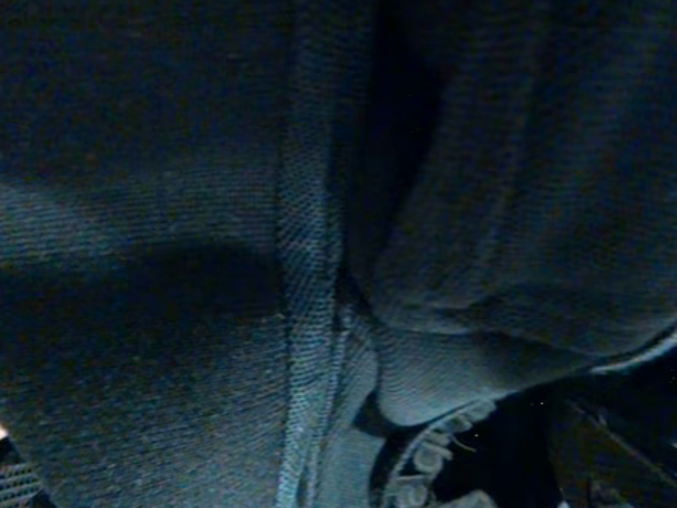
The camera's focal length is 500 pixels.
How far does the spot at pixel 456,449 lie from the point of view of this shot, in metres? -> About 0.108 m.
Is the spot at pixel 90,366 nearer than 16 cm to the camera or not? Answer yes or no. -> yes
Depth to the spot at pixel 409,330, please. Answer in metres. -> The spot at pixel 409,330 sits about 0.077 m away.
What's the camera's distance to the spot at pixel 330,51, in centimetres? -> That's 6.1 cm.
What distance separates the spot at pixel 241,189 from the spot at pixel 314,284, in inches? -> It's about 0.7 in.
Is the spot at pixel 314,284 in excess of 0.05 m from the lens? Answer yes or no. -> yes
